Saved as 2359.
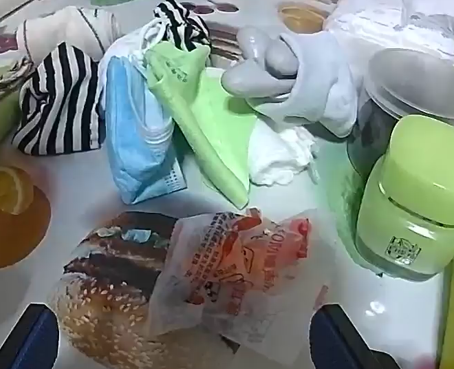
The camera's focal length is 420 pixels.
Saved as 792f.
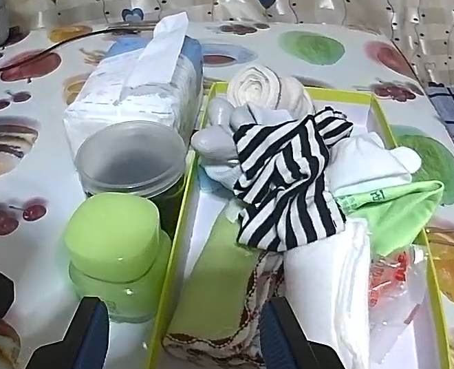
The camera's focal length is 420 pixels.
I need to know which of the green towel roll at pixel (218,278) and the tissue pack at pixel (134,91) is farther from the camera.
The tissue pack
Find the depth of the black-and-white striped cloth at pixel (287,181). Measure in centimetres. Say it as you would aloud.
Twenty-two centimetres
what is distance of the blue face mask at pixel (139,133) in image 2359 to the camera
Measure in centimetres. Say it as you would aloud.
Nineteen centimetres
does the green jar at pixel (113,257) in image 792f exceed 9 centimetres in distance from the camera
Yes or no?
Yes
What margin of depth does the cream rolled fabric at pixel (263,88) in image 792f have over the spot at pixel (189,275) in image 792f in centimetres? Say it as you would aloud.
Five centimetres
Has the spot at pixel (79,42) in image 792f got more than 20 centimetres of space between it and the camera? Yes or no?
Yes
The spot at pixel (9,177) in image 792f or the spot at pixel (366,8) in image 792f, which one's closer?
The spot at pixel (9,177) in image 792f
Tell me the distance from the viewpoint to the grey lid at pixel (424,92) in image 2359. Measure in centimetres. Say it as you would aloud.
Twenty centimetres
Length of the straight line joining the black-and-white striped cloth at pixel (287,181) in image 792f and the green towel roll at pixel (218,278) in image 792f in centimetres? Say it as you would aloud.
Six centimetres
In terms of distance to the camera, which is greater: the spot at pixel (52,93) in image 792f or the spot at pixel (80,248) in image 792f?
The spot at pixel (52,93) in image 792f
